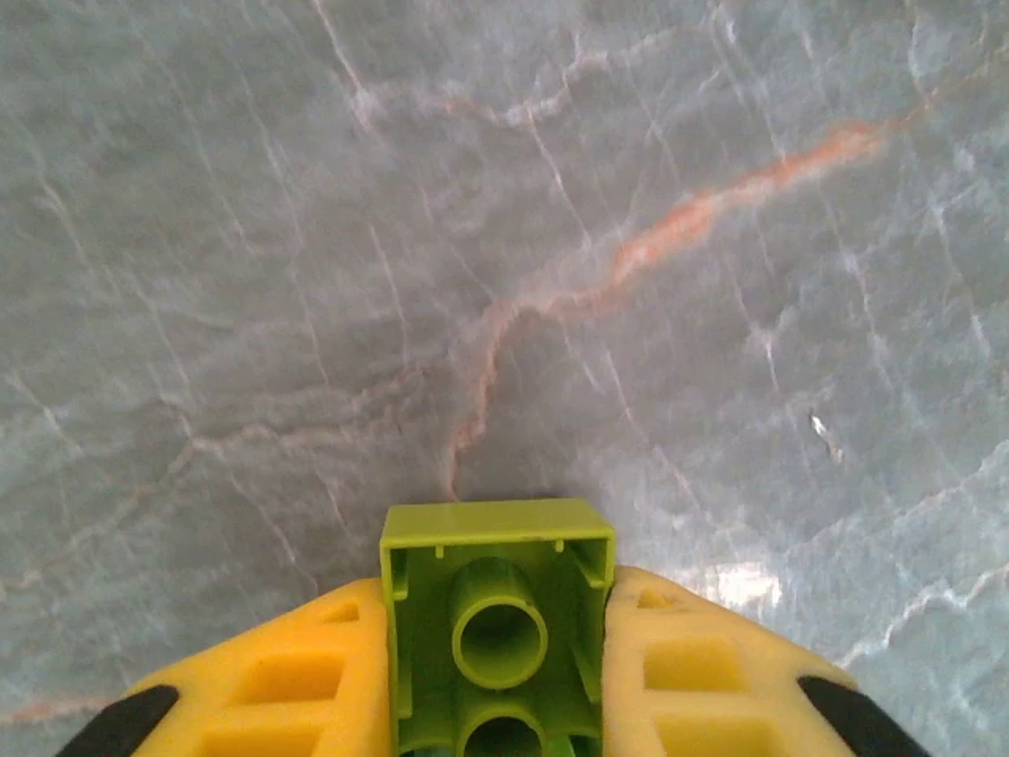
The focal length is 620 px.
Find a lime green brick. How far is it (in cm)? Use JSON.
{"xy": [495, 587], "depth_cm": 8.3}
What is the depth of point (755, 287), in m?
0.108
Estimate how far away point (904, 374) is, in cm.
11.2
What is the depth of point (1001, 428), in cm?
11.4
